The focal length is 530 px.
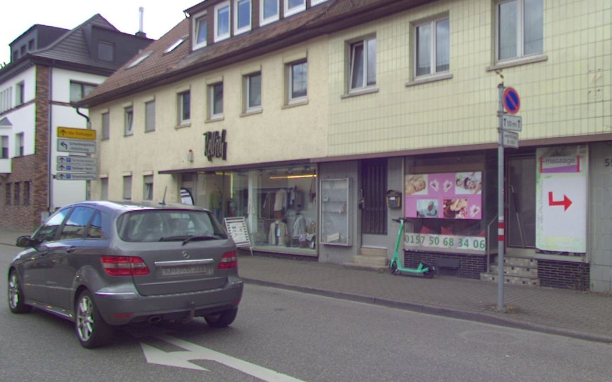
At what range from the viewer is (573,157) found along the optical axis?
865 centimetres

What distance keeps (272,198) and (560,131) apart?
31.6 feet

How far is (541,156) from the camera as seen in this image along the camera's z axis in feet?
32.4

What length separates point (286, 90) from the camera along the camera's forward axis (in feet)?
48.7

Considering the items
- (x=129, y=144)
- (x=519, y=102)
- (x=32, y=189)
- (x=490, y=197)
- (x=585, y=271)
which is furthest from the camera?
(x=32, y=189)

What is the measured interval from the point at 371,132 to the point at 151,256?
7895 millimetres

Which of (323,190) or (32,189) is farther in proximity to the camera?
(32,189)

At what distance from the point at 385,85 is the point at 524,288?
17.6 ft

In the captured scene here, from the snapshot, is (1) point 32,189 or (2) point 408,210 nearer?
(2) point 408,210

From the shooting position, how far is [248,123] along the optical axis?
52.2 ft

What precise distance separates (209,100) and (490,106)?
10.4 meters

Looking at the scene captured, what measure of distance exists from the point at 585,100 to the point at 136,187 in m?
17.2

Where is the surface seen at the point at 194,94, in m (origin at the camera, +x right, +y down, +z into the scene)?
(-3.68, -3.13, 18.33)

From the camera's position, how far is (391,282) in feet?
34.3

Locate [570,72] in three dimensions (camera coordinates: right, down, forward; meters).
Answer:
(4.57, -2.01, 8.77)

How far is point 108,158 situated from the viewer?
78.1 ft

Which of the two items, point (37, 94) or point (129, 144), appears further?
point (37, 94)

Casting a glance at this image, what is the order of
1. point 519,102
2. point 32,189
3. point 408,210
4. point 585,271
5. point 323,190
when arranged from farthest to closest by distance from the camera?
point 32,189 > point 323,190 > point 408,210 > point 519,102 > point 585,271

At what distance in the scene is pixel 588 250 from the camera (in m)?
8.38

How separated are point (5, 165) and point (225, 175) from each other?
871 inches

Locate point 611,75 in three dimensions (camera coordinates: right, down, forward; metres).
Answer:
(5.01, -1.84, 8.24)

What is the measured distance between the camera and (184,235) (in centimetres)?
721

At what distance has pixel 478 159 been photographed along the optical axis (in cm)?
1022
